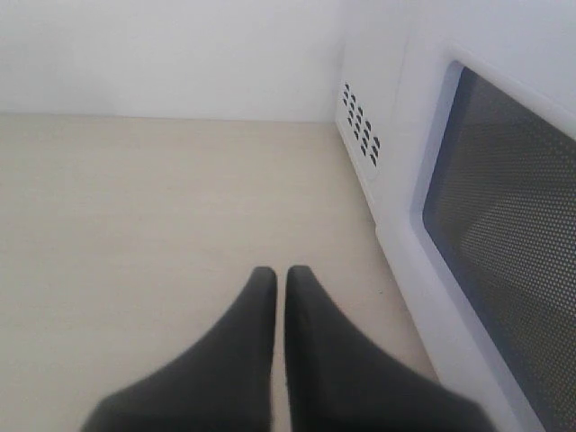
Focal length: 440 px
[request] What depth does the camera see the door seen at (504, 226) at? [m]
[reply] 0.235 m
[request] I want to know how far the spot at pixel (468, 312) is from the camera. [m]
[reply] 0.269 m
[request] I want the depth gap: how far behind the spot at pixel (70, 169) is the spot at pixel (94, 94)? [m]
[reply] 0.096 m
[request] How far off is the door seen at (504, 226) from the spot at pixel (49, 152)? [m]
[reply] 0.513 m
